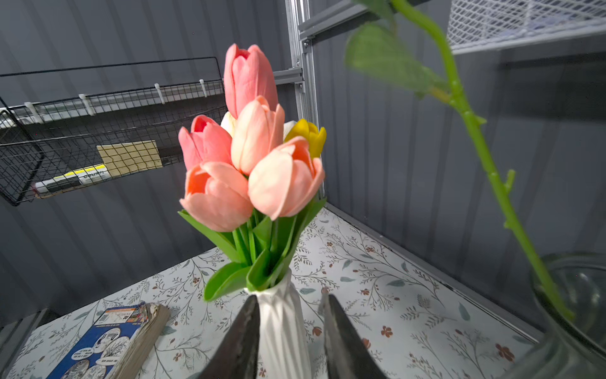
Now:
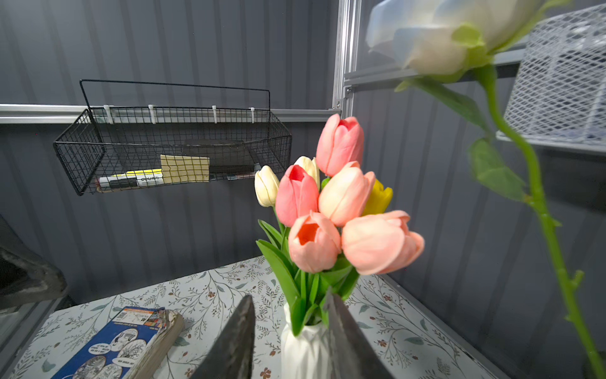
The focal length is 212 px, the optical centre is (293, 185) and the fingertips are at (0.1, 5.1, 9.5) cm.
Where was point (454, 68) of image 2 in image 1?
out of view
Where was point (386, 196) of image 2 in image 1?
[318, 136]
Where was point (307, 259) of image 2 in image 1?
[202, 215]
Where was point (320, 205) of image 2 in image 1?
[231, 156]
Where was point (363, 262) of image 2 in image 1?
[266, 205]
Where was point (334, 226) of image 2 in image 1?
[240, 174]
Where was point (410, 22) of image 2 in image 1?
out of view
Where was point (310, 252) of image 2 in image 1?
[200, 206]
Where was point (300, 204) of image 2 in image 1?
[206, 159]
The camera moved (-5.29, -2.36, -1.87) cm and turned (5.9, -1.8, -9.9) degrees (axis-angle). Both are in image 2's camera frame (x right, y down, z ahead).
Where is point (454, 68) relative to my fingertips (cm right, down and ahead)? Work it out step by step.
Match in image 1: out of view, so can't triangulate
Estimated depth ≈ 9.7 cm
Right of the camera ≈ 7.3 cm
Down from the camera ≈ -5.0 cm
Offset = (right, down, depth) - fingertips = (7.3, -5.0, 9.7) - (0.1, 5.1, 9.5) = (7.2, -10.1, 0.2) cm
Is that point where the fingertips would close? no
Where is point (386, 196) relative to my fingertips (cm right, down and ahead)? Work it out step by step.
Match in image 1: (318, 136)
Lens distortion: small
Without the rotation = (318, 136) rotated by (-5.9, 1.8, 9.9) degrees = (330, 164)
Shift in x = 330 - 386 = -56 px
Pixels from centre = 330 - 293 = 37 px
Depth = (focal length × move right - pixels from centre × move ahead) / shift = (212 × (-5.29) - 37 × (-1.87)) / (-56) = (-1121.48 - (-69.19)) / (-56) = -1052.29 / (-56) = 18.8 cm
Right of the camera = (x - centre x) × depth / focal length = (386 - 293) × 18.8 / 212 = 8.2 cm
Down from the camera = (y - centre y) × depth / focal length = (196 - 185) × 18.8 / 212 = 1.0 cm
Offset = (right, down, depth) - fingertips = (8.2, 1.0, 18.8) - (0.1, 5.1, 9.5) = (8.1, -4.1, 9.3) cm
Is that point where the fingertips would close? no
